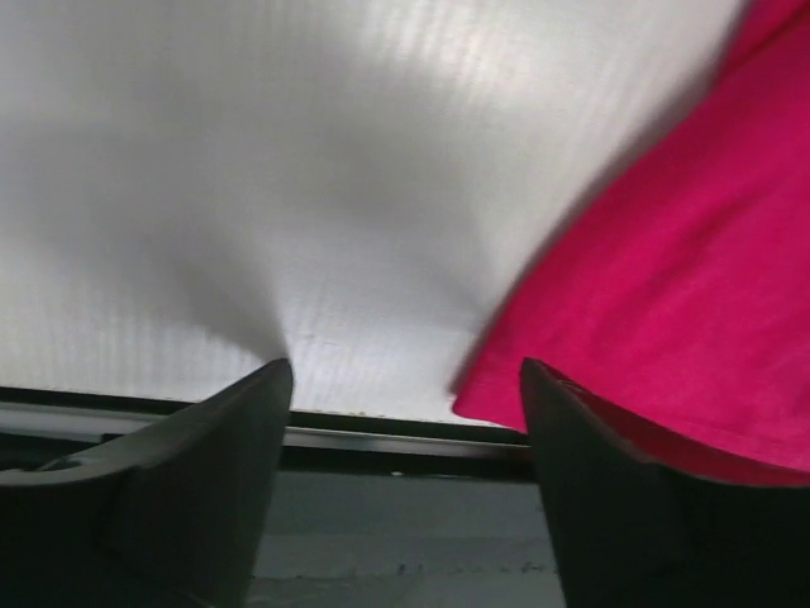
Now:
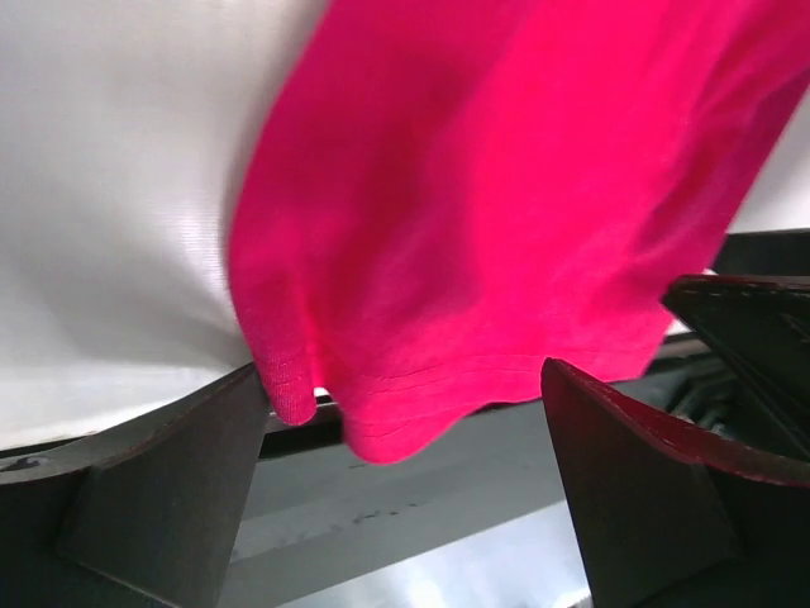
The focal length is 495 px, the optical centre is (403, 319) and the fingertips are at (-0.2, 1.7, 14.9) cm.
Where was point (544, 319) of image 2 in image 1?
[757, 404]
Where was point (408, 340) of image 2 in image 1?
[641, 379]
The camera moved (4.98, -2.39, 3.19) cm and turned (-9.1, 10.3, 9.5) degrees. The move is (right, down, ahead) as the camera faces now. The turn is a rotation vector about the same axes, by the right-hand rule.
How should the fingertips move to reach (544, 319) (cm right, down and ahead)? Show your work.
In image 1: (757, 404)
Lens distortion: small
Without the rotation = (757, 404) rotated by (9.1, -10.3, -9.5) degrees = (637, 274)
Disparity in x = 637 - 544 = 93 px
Pixels from centre = 637 - 403 = 234 px
Depth = (focal length * move right - pixels from centre * move ahead) / disparity = (495 * 4.98 - 234 * 3.19) / 93 = (2465.1 - 746.46) / 93 = 1718.64 / 93 = 18.5 cm
Right of the camera = (x - centre x) * depth / focal length = (544 - 403) * 18.5 / 495 = 5.3 cm
Down from the camera = (y - centre y) * depth / focal length = (319 - 319) * 18.5 / 495 = 0.0 cm
Offset = (right, down, depth) - fingertips = (5.3, 0.0, 18.5) - (-0.2, 1.7, 14.9) = (5.5, -1.7, 3.6) cm
Is that point where the fingertips would close? no
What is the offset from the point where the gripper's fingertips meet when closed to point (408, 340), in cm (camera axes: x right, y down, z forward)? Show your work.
In image 1: (641, 379)
Lens distortion: small
Without the rotation = (641, 379) rotated by (9.1, -10.3, -9.5) degrees = (539, 269)
Disparity in x = 539 - 408 = 131 px
Pixels from centre = 539 - 403 = 136 px
Depth = (focal length * move right - pixels from centre * move ahead) / disparity = (495 * 4.98 - 136 * 3.19) / 131 = (2465.1 - 433.84) / 131 = 2031.26 / 131 = 15.5 cm
Right of the camera = (x - centre x) * depth / focal length = (408 - 403) * 15.5 / 495 = 0.2 cm
Down from the camera = (y - centre y) * depth / focal length = (340 - 319) * 15.5 / 495 = 0.7 cm
Offset = (right, down, depth) - fingertips = (0.2, 0.7, 15.5) - (-0.2, 1.7, 14.9) = (0.4, -1.0, 0.6) cm
Is that point where the fingertips would close? maybe
